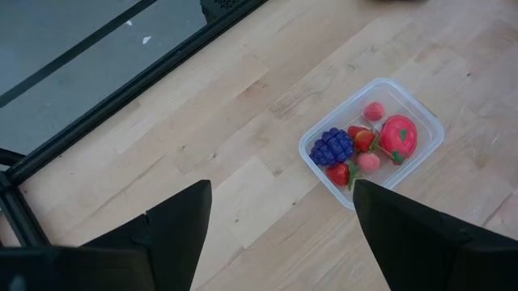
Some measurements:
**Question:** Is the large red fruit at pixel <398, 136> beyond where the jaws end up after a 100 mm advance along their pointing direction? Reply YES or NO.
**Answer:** YES

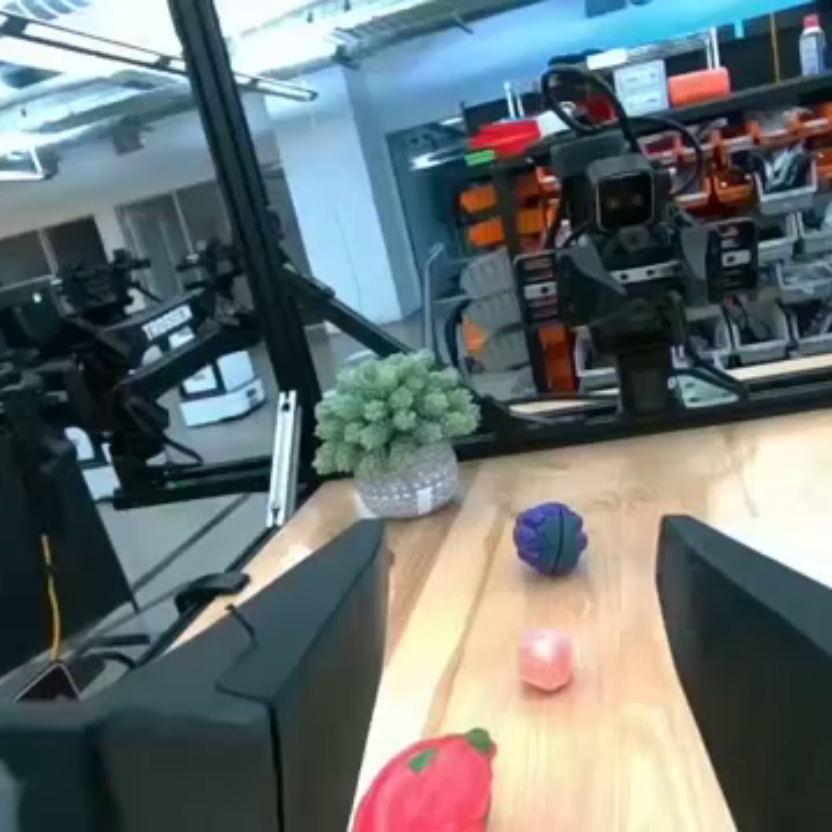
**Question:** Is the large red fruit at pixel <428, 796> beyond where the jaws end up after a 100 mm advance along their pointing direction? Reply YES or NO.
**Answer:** YES

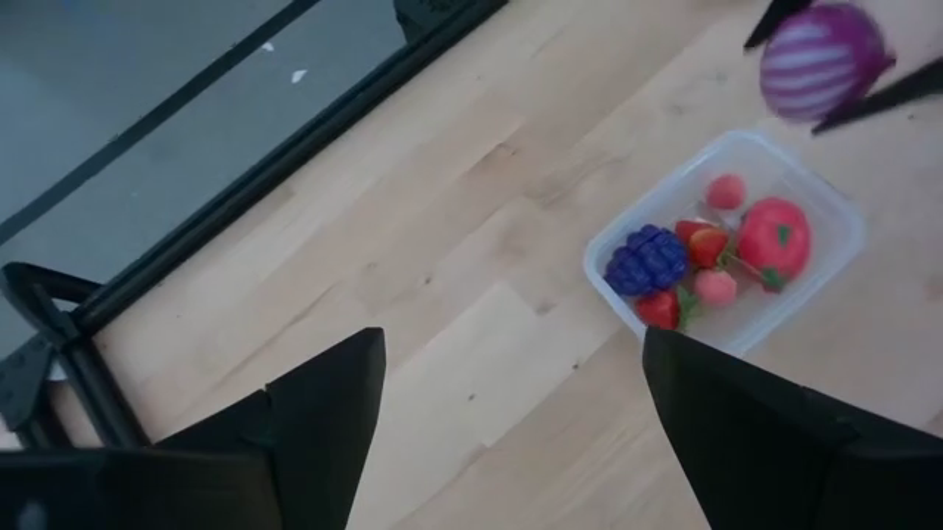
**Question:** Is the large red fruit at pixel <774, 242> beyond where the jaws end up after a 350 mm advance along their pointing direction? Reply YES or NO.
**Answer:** NO

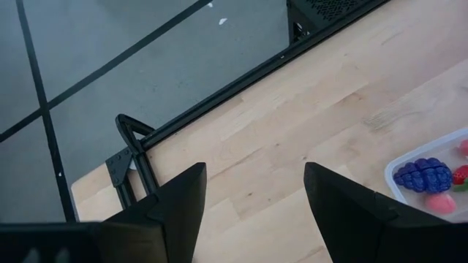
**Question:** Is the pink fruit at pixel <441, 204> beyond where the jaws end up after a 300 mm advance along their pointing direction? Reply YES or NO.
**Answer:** NO

